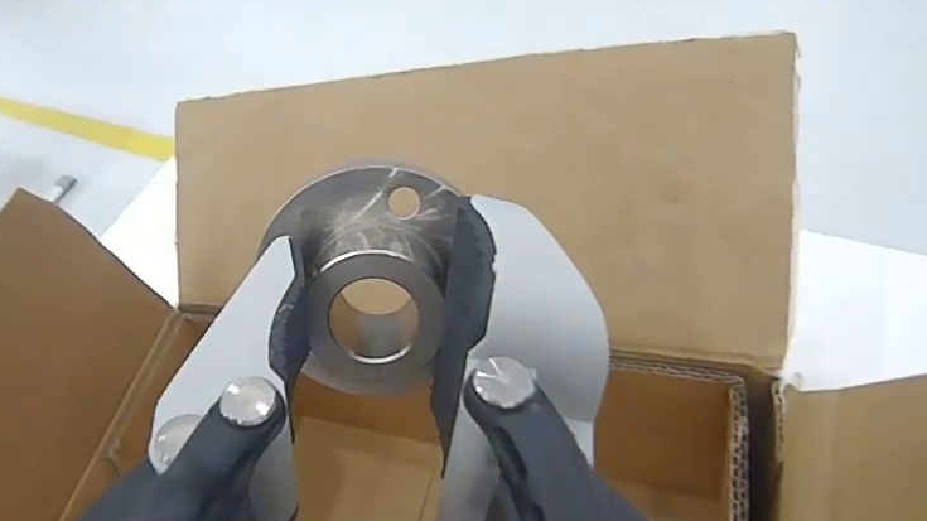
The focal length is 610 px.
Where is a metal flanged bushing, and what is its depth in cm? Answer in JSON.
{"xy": [373, 231], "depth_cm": 12.8}
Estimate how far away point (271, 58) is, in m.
2.093
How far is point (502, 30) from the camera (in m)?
1.702
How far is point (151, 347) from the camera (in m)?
0.336
